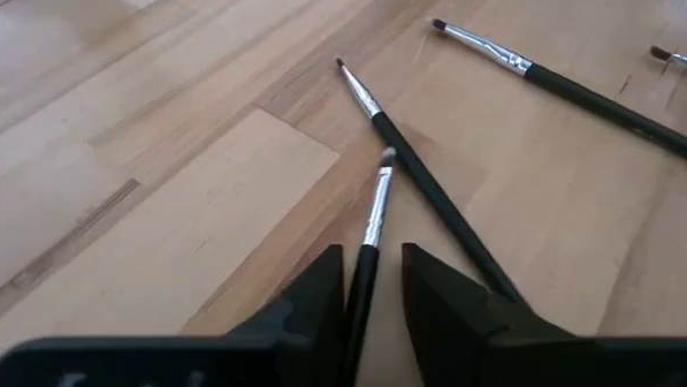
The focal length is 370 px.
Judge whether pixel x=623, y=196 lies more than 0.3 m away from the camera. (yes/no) no
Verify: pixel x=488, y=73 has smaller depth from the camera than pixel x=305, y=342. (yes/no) no
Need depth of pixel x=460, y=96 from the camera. around 0.140 m
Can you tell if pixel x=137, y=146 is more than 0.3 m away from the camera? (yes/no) no
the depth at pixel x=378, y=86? around 0.141 m
